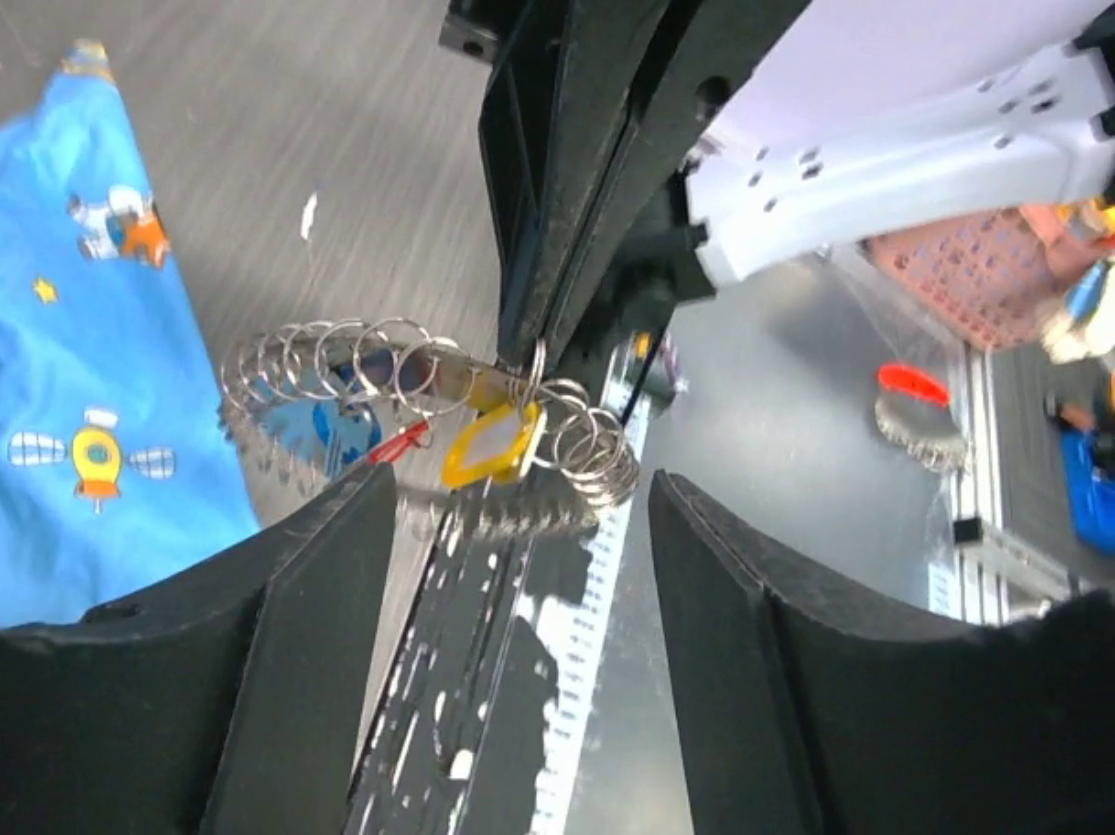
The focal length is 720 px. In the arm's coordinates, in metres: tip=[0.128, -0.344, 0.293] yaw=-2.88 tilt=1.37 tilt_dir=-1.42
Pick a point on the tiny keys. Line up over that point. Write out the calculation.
Tiny keys: at (489, 447)
Spot straight below the gripper: (260, 638)
Gap right in the image ≈ 0.014 m
Gap up in the image ≈ 0.025 m
Image right, in the arm's axes = (cos(yaw), sin(yaw)) = (cos(-2.88), sin(-2.88)) = (-0.966, -0.259)
Image up, in the arm's axes = (-sin(yaw), cos(yaw)) = (0.259, -0.966)
Move = gap right · image right + gap up · image up = 0.014 · (-0.966, -0.259) + 0.025 · (0.259, -0.966) = (-0.007, -0.028) m
Goal = tip + move = (0.128, -0.344) + (-0.007, -0.028) = (0.121, -0.372) m
Distance to move = √((-0.007)² + (-0.028)²) = 0.029 m
Lined up before the move (within 0.02 m)? 0.029 ≥ 0.02, so no
